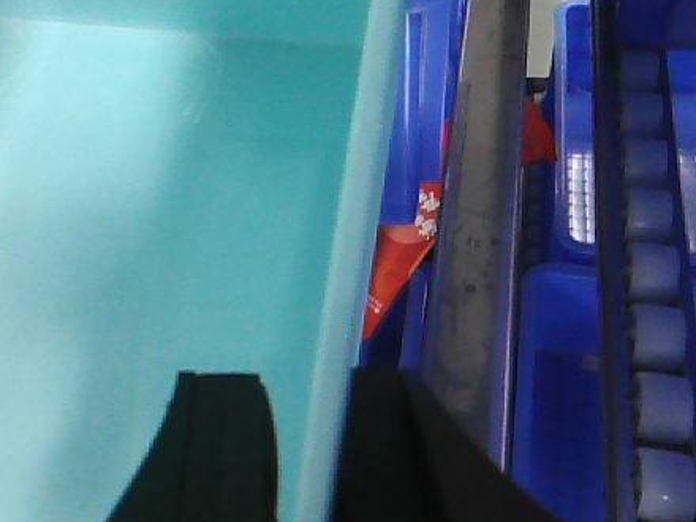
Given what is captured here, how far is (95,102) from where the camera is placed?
22.2cm

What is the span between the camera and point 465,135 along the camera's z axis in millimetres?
408

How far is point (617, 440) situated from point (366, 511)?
0.998ft

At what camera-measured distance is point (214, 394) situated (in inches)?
4.05

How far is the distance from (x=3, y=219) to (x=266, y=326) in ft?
0.263

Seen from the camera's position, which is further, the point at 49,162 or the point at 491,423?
the point at 491,423

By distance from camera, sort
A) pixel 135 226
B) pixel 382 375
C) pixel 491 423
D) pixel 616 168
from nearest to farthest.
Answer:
pixel 382 375
pixel 135 226
pixel 491 423
pixel 616 168

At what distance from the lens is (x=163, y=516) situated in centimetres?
8.1

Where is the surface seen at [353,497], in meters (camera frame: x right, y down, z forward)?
(0.001, 0.027, 0.090)

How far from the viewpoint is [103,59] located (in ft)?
0.743

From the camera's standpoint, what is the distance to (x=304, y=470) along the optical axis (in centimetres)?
9.2

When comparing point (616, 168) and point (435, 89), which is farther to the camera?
point (616, 168)

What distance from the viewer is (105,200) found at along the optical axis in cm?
21.6

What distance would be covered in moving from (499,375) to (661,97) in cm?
24.5

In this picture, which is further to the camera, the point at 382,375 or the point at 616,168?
the point at 616,168

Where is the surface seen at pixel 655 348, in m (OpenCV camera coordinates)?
(0.145, 0.041, 0.389)

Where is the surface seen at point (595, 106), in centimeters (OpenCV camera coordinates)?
(15.0, -9.4, 48.5)

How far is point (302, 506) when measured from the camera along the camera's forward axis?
0.284 feet

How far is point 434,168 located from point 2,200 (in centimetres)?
27.0

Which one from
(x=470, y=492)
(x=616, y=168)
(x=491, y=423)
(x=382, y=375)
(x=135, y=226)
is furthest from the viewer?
(x=616, y=168)

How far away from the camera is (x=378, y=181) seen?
0.430 ft
